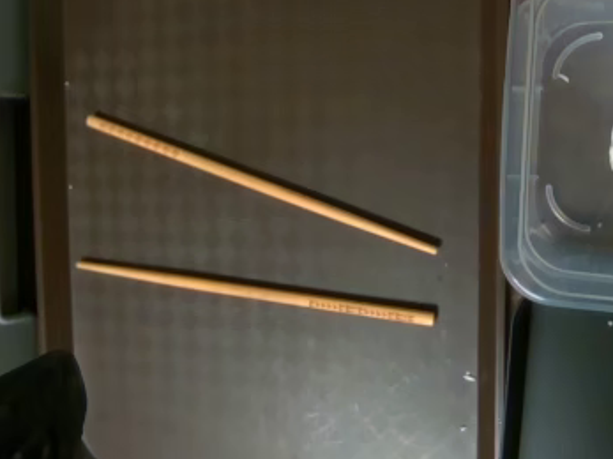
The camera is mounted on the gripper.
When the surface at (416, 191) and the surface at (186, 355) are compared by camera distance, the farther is the surface at (186, 355).
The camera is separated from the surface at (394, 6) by 30.2 cm.
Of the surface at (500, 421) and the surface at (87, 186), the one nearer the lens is the surface at (500, 421).
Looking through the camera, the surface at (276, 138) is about 33.9 cm away.
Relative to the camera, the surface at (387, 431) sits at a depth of 33.3 cm.
